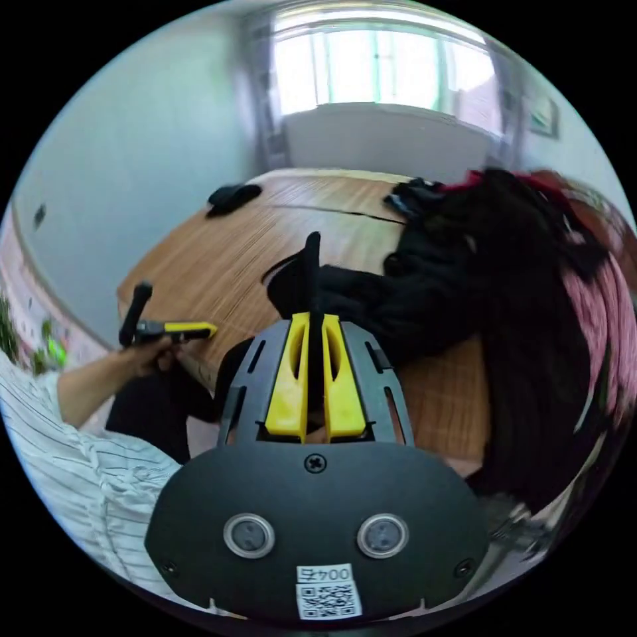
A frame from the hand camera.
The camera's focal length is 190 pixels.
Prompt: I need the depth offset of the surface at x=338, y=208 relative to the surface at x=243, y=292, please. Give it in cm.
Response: 25.1 cm

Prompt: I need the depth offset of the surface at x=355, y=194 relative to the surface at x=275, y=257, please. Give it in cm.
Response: 27.3 cm

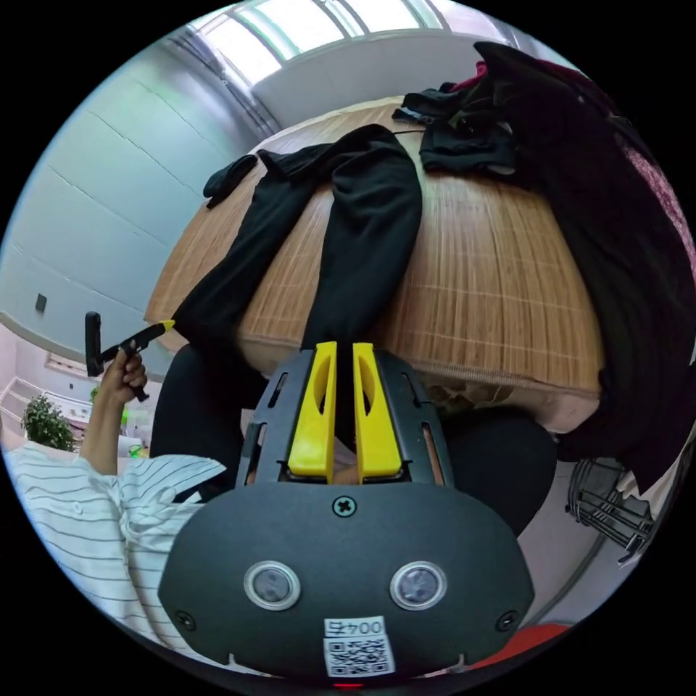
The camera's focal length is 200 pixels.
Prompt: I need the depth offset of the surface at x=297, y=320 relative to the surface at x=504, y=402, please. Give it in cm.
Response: 10.6 cm

